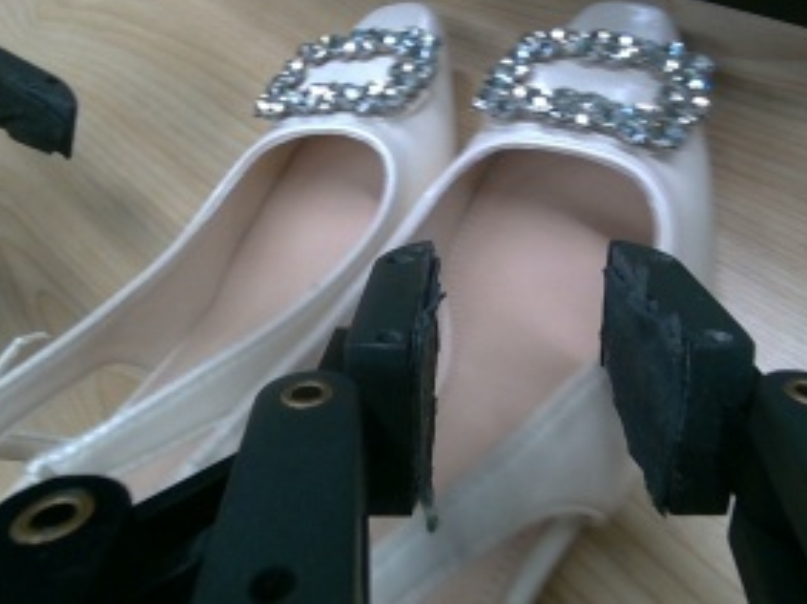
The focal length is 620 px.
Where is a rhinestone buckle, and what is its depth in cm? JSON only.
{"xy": [656, 124], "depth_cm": 14.7}
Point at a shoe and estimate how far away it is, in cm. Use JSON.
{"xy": [579, 173], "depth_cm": 19.7}
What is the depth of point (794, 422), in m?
0.06
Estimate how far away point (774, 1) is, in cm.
19.2
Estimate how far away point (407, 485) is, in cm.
7.5
